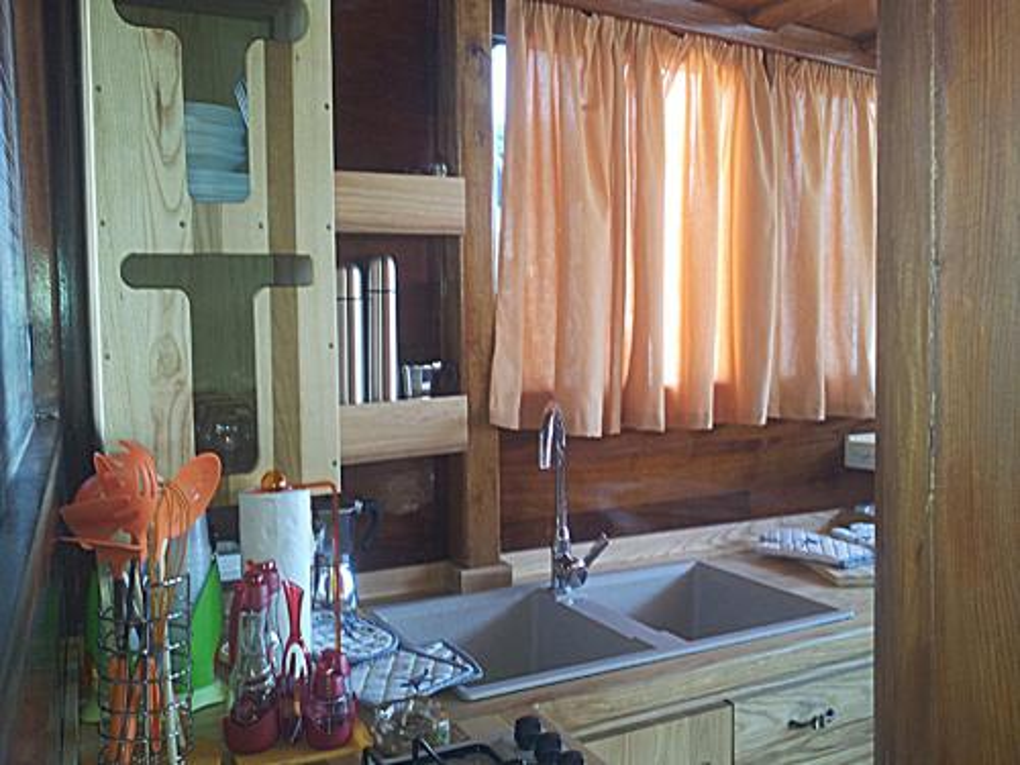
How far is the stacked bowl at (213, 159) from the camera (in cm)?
149.8
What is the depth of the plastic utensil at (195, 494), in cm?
118.1
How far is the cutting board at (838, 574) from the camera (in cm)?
211.5
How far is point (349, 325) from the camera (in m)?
1.853
